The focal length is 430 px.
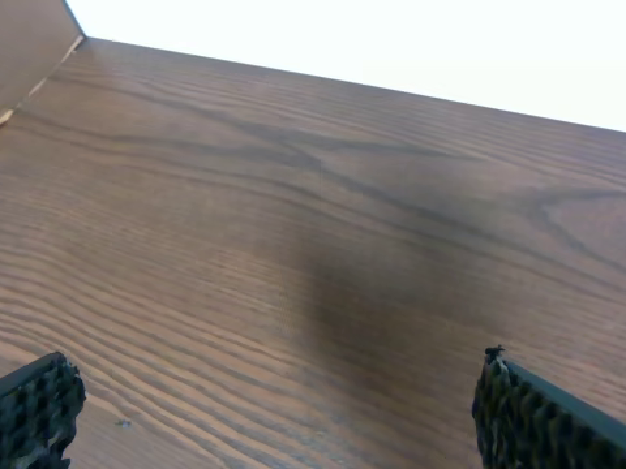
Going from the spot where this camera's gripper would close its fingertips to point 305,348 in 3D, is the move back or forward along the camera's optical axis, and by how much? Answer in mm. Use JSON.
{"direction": "forward", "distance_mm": 203}

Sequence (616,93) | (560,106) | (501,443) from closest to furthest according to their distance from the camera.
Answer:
1. (501,443)
2. (616,93)
3. (560,106)

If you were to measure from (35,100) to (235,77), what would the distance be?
9.14 inches

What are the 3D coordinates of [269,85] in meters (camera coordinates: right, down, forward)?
(-0.046, -0.156, 0.440)

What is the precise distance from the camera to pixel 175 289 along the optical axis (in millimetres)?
327

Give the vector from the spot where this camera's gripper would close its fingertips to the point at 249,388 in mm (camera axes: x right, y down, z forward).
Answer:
(-35, 72, 191)

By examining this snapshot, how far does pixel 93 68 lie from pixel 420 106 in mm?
374

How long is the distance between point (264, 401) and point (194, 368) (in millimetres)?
55

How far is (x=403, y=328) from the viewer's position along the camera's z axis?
0.30 m

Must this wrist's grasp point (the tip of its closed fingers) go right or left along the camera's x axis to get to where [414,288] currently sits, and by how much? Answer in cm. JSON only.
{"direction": "right", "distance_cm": 8.1}

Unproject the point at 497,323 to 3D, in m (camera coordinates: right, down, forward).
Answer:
(0.126, 0.061, 0.300)

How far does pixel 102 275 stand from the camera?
33.7 centimetres

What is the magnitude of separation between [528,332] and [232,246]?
0.734 feet

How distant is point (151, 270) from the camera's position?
13.25 inches

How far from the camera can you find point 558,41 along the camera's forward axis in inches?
13.06

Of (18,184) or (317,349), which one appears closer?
(317,349)

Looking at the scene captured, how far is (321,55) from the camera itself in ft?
1.37

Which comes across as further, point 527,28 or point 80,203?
point 80,203

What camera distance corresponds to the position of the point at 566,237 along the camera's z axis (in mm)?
330

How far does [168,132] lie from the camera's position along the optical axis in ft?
1.36

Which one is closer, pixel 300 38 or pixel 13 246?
pixel 13 246

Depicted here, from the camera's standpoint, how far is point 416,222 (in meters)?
0.34

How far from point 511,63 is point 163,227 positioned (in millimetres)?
322

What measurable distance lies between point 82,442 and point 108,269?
0.13 m

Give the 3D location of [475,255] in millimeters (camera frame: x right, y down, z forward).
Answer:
(121, 16, 326)

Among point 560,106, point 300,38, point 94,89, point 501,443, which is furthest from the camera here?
point 94,89

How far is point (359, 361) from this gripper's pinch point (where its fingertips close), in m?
0.21
